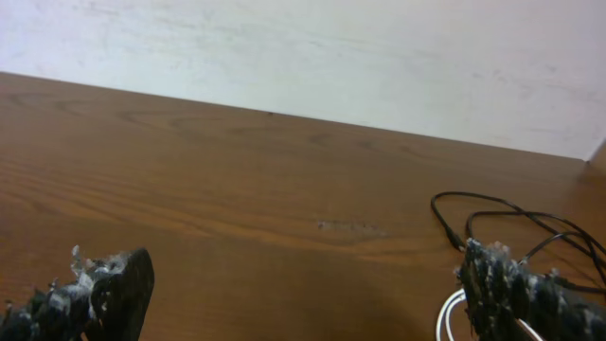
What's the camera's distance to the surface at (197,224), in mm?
The depth is 329 millimeters.
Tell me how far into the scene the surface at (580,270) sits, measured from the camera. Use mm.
Approximately 342 millimeters.
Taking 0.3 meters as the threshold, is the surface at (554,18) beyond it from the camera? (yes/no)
yes
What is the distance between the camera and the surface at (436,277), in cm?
31.0 centimeters from the camera.
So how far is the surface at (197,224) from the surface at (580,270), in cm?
Straight line: 42.9 centimeters.
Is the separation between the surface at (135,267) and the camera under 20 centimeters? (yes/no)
yes
